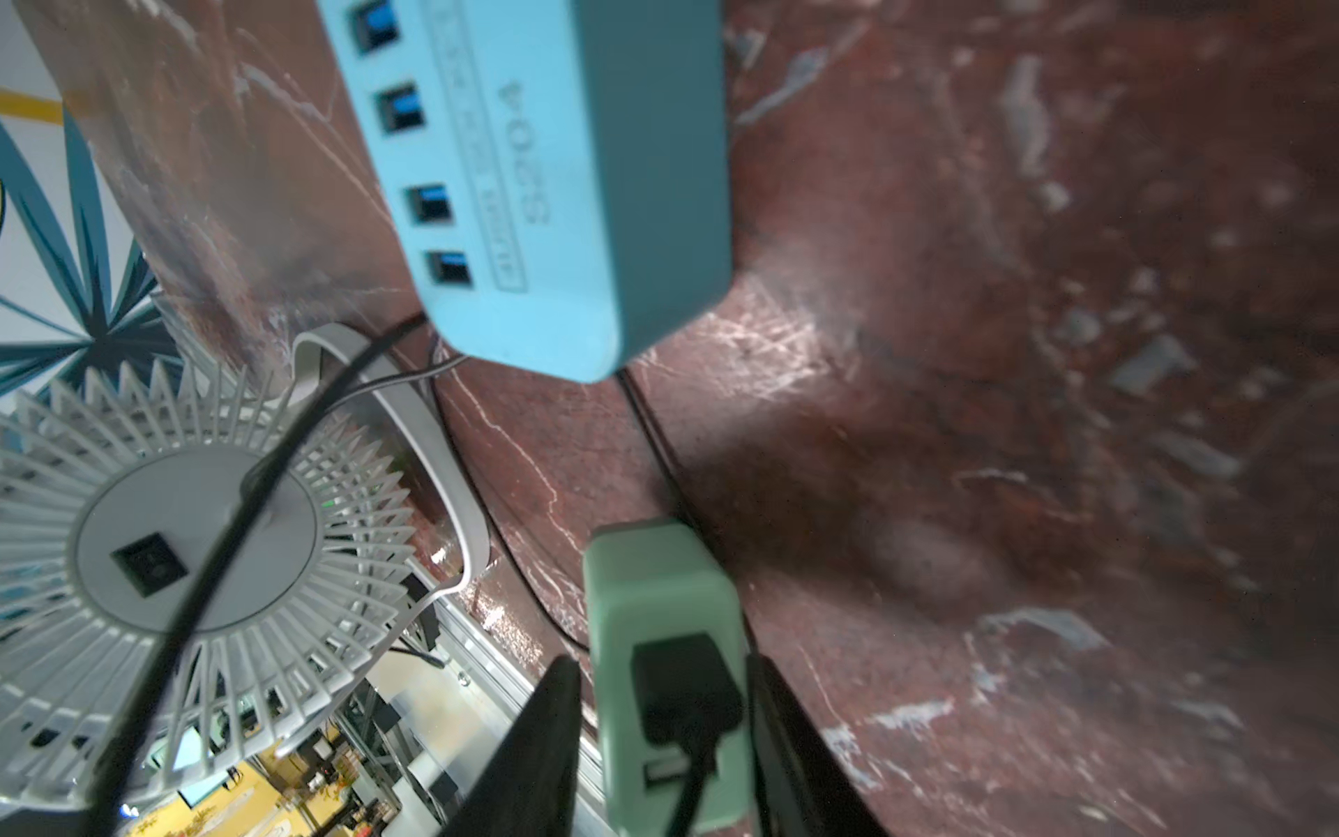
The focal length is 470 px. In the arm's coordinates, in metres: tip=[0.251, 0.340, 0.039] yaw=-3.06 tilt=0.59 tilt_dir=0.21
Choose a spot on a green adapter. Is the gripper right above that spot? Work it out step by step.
Green adapter: pixel (656, 581)
Going straight down, the gripper lands at: (663, 681)
Gap right in the picture ≈ -0.004 m
Gap up in the picture ≈ 0.021 m
Picture right, in the arm's axes = (cos(yaw), sin(yaw)) = (cos(-3.06), sin(-3.06)) = (-0.997, -0.082)
Picture up, in the arm's axes = (-sin(yaw), cos(yaw)) = (0.082, -0.997)
Move = gap right · picture right + gap up · picture up = -0.004 · (-0.997, -0.082) + 0.021 · (0.082, -0.997) = (0.006, -0.021) m
Goal = tip + move = (0.251, 0.340) + (0.006, -0.021) = (0.257, 0.319) m
Distance to move = √(0.006² + (-0.021)²) = 0.022 m
Lined up (within 0.02 m)? 0.022 ≥ 0.02, so no
